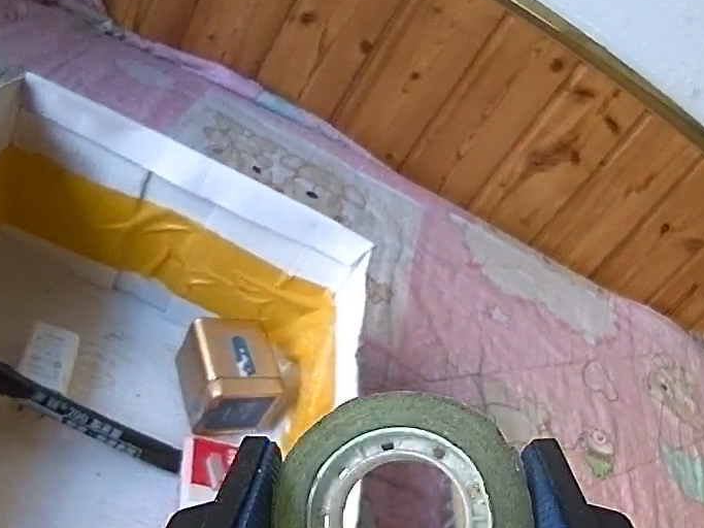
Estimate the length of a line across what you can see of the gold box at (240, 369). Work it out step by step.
Physical span ≈ 5.8 cm
Endpoints: (180, 384), (279, 361)
Span in the image = √((279 - 180)² + (384 - 361)²) = 102 px
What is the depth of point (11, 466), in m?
0.27
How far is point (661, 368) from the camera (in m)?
0.70
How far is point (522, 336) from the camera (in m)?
0.59
